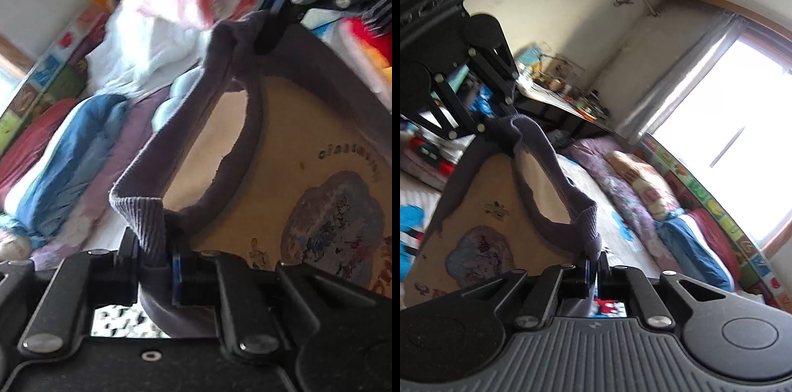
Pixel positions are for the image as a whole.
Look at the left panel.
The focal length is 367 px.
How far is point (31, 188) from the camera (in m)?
1.154
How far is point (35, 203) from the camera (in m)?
1.099
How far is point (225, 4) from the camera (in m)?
0.854
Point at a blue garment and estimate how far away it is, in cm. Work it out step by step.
Pixel: (72, 160)
Opposite edges: (27, 235), (116, 94)
Span in pixels = sqrt((116 - 27)**2 + (235 - 94)**2) = 167 px
Actual span ~ 56.2 cm
Depth = focal length * actual span / span in pixels = 367 * 56.2 / 167 = 123.5 cm
